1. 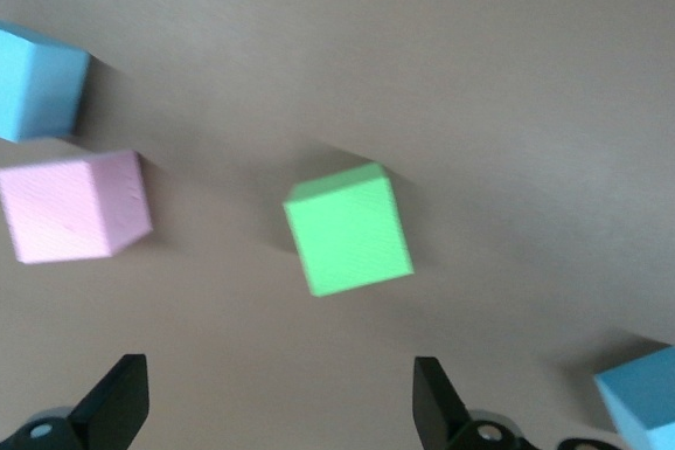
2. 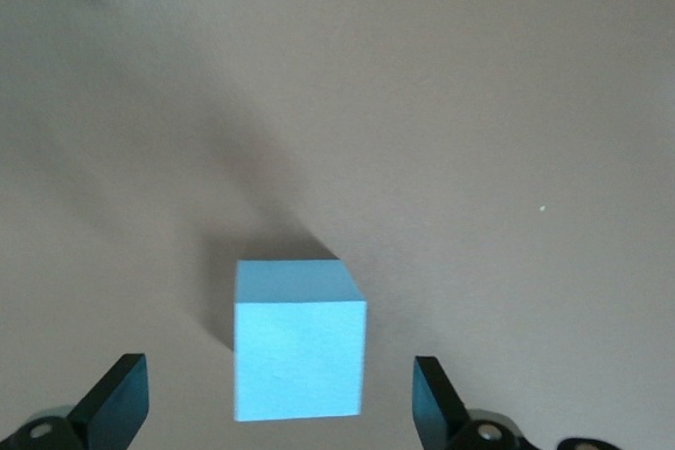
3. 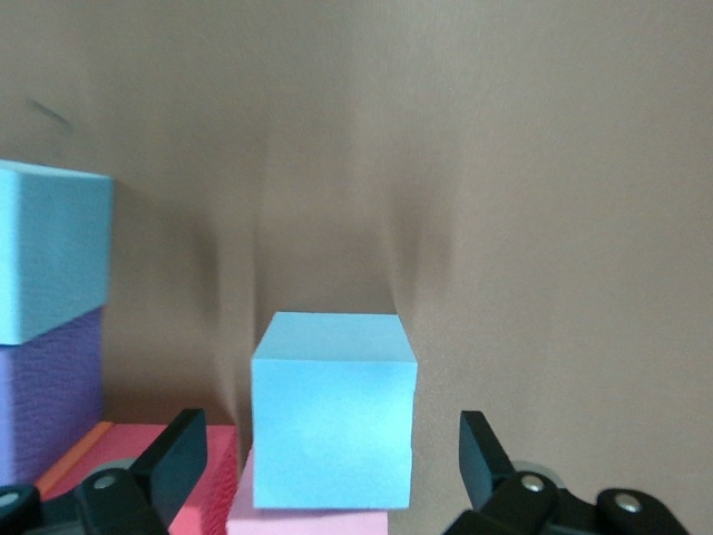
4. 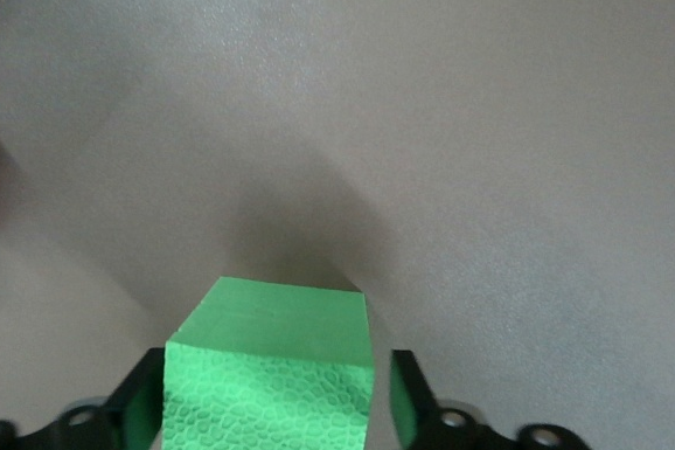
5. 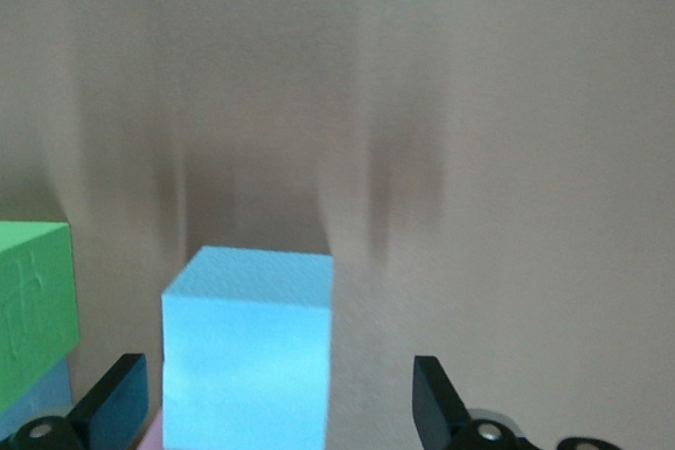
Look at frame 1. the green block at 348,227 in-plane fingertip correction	Right: 3 centimetres, up: 4 centimetres.
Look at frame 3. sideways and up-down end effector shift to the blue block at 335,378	Right: 0 centimetres, up: 3 centimetres.
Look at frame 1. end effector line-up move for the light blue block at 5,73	Left: 16 centimetres, up: 13 centimetres.
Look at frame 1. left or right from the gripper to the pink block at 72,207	Left.
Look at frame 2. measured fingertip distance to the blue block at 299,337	4 centimetres.
